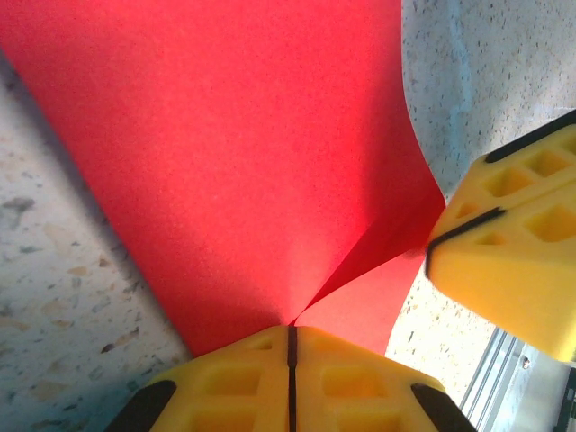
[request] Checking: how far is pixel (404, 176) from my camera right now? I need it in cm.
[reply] 12.5cm
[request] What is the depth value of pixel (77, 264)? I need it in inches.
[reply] 2.3in
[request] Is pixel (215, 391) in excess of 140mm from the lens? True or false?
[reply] false
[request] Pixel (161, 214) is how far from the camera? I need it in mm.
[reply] 66mm
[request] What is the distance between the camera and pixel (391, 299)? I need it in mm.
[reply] 132mm
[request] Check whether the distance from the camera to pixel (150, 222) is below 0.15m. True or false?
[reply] true
